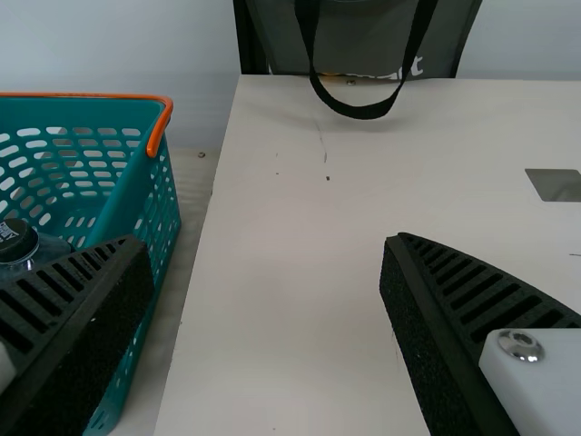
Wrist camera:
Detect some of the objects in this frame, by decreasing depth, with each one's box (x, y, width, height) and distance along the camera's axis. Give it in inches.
1. teal plastic basket: [0, 94, 181, 342]; 20.3 in
2. dark gray tote bag: [247, 0, 233, 119]; 16.3 in
3. clear plastic bottle: [0, 219, 74, 63]; 12.6 in

